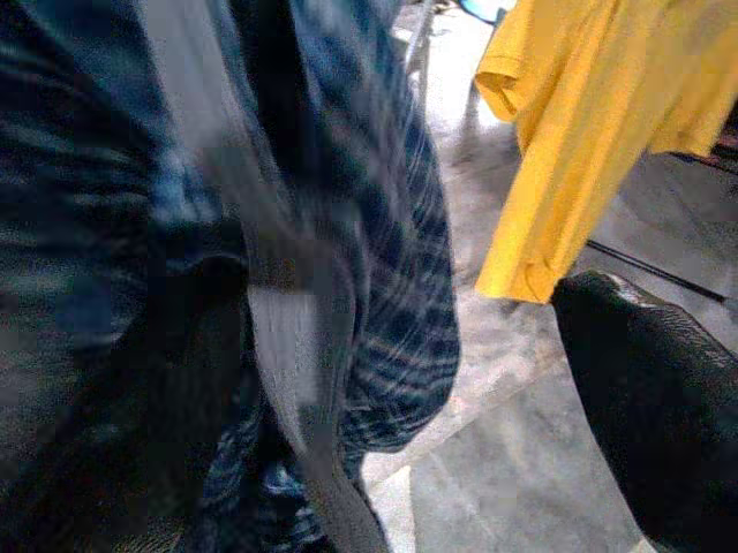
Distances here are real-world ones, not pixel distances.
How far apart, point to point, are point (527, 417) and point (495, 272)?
~0.281 meters

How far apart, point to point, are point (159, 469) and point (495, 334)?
~0.920 meters

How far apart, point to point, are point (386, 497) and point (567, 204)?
~0.537 meters

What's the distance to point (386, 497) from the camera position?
~0.736 meters

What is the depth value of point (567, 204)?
~0.696 meters

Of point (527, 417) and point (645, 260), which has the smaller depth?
point (527, 417)

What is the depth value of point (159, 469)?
~0.060 meters

